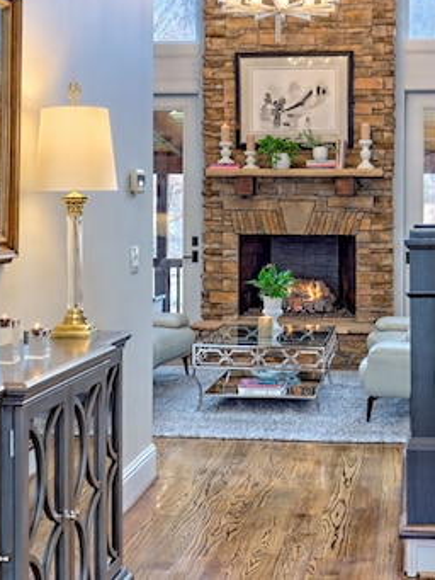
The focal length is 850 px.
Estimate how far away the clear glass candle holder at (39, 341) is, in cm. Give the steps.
Edges: (37, 323), (37, 360)
Real span: about 10.6 cm
Span in the image = 360 - 323 = 37 px
Depth = focal length * real span / span in the image = 850 * 10.6 / 37 = 243.5 cm
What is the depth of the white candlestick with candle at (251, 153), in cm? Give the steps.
Edges: (248, 134), (252, 168)
Real span: about 29.4 cm
Span in the image = sqrt((252 - 248)^2 + (168 - 134)^2) = 34 px
Depth = focal length * real span / span in the image = 850 * 29.4 / 34 = 735.0 cm
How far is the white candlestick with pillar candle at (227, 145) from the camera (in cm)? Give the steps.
Edges: (222, 124), (229, 167)
Real span: about 37.2 cm
Span in the image = sqrt((229 - 222)^2 + (167 - 124)^2) = 44 px
Depth = focal length * real span / span in the image = 850 * 37.2 / 44 = 718.6 cm
